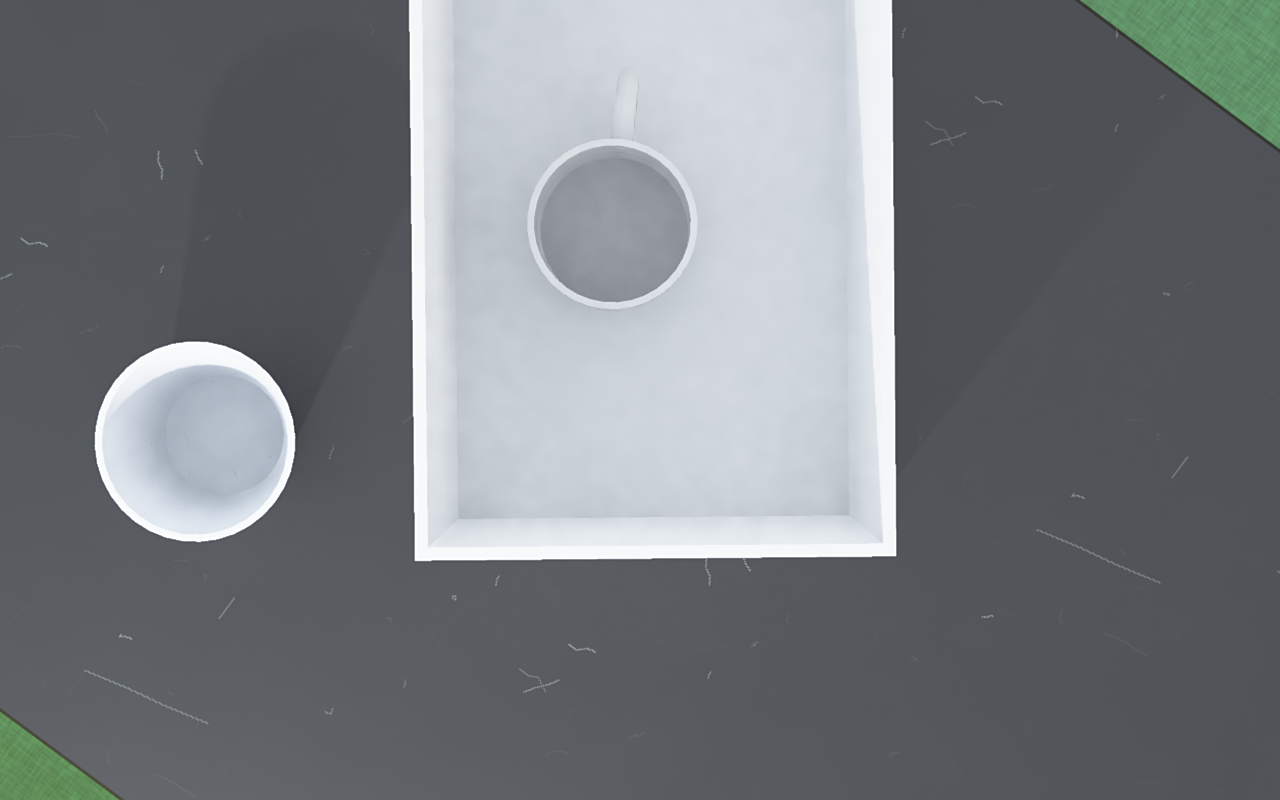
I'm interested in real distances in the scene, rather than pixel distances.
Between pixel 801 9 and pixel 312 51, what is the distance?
23.8 centimetres

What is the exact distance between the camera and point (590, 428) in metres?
1.518

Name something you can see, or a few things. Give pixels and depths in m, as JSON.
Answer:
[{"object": "mug", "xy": [613, 216], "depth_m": 1.513}]

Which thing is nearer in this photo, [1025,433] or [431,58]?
[431,58]

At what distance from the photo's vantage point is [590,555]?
51.26 inches

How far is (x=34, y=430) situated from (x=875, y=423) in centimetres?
43.5

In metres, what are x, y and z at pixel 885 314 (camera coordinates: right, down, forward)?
(0.102, -0.036, 1.300)

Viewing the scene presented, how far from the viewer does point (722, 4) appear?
151.5cm

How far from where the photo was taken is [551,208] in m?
1.512

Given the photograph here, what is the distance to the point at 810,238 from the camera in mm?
1517

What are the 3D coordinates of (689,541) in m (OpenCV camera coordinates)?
(0.021, 0.060, 1.328)

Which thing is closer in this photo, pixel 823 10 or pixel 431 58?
pixel 431 58

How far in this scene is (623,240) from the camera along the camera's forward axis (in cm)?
151.3

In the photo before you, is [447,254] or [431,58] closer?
[431,58]

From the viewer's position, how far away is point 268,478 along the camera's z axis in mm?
1502

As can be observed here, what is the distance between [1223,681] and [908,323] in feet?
0.762

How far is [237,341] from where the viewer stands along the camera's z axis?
4.989 feet

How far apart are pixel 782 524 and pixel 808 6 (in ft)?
0.845
